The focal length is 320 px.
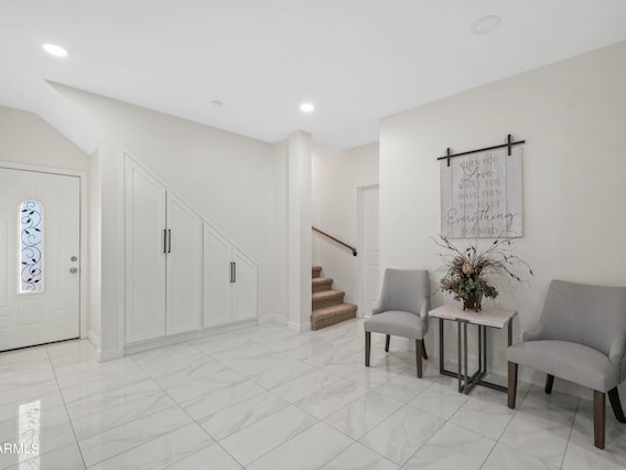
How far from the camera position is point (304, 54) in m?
2.58

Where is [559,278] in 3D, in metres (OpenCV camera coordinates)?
(2.02, 0.36, 2.62)

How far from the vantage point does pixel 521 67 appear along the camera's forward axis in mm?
2743

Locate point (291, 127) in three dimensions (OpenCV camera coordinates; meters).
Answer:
(-0.28, -1.41, 4.21)

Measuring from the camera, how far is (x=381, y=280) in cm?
378

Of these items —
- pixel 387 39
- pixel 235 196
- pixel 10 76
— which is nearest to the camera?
pixel 387 39

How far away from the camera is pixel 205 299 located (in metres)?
4.07

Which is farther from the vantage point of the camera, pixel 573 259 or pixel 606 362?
pixel 573 259

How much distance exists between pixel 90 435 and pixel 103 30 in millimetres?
2750

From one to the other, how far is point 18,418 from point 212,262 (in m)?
2.25

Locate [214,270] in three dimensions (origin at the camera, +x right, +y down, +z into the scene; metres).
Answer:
(-1.29, 0.47, 4.17)

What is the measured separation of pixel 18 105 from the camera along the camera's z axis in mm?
3490

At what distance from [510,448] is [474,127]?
8.63 ft

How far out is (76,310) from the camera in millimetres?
3982

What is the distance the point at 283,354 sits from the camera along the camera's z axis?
11.5 feet

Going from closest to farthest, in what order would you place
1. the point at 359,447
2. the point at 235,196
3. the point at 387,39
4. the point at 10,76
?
the point at 359,447 → the point at 387,39 → the point at 10,76 → the point at 235,196

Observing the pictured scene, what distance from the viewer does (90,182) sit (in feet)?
13.1

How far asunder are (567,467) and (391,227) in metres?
2.43

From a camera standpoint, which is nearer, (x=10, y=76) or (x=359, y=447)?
(x=359, y=447)

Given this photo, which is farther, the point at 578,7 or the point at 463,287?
the point at 463,287

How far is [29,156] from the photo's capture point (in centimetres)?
365

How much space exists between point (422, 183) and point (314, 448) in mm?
2677

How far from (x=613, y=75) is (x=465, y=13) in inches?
52.0
